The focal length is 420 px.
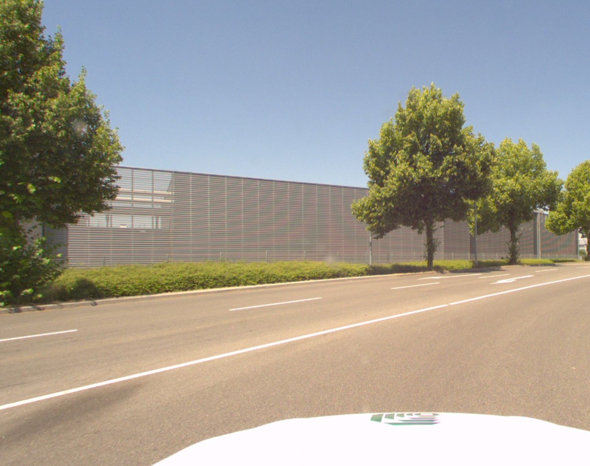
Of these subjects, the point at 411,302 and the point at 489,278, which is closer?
the point at 411,302

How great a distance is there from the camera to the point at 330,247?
124ft

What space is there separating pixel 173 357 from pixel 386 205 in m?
17.0

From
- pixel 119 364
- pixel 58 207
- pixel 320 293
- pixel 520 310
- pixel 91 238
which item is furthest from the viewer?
pixel 91 238

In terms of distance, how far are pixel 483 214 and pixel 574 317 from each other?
20.5m

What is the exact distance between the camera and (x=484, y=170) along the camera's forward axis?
72.5ft

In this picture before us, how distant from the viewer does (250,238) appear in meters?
35.9

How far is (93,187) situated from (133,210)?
20293mm

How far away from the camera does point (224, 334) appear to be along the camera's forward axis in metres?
8.05

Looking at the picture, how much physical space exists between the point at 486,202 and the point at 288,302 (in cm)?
2013

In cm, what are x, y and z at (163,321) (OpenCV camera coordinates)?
(-265, 188, 992)

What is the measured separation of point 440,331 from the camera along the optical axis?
23.6ft

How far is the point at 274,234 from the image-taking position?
120ft

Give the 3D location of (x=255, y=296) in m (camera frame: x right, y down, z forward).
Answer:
(-1.09, 1.97, 13.82)

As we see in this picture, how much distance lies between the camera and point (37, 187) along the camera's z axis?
13.8m

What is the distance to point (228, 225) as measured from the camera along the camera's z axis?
3547 cm

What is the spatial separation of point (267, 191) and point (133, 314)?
2630cm

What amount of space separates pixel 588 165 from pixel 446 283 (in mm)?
33331

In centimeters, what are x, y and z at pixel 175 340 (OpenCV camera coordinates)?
(-192, 182, 782)

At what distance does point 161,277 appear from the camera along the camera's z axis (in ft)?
62.4

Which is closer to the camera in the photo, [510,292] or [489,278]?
[510,292]

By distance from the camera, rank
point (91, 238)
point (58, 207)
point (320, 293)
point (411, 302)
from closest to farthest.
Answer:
1. point (411, 302)
2. point (320, 293)
3. point (58, 207)
4. point (91, 238)

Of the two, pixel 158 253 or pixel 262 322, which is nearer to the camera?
pixel 262 322
